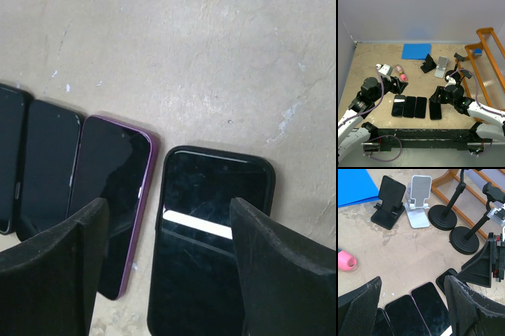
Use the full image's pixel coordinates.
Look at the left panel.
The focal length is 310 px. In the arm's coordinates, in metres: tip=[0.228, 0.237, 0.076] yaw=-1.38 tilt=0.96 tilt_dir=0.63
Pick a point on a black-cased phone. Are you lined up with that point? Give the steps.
Black-cased phone: pixel (213, 210)
Spot straight below the gripper: (215, 191)
Error right in the image ≈ -0.001 m
Error up in the image ≈ -0.013 m
Image right, in the arm's axes = (cos(yaw), sin(yaw)) = (cos(-1.38), sin(-1.38)) = (0.190, -0.982)
Image up, in the arm's axes = (-sin(yaw), cos(yaw)) = (0.982, 0.190)
Move = error right × image right + error up × image up = -0.001 × (0.190, -0.982) + (-0.013) × (0.982, 0.190) = (-0.013, -0.001) m
Goal = tip + move = (0.228, 0.237) + (-0.013, -0.001) = (0.215, 0.236) m
Length of the move = √((-0.013)² + (-0.001)²) = 0.013 m
Lined up (within 0.02 m)? 0.013 < 0.02, so yes
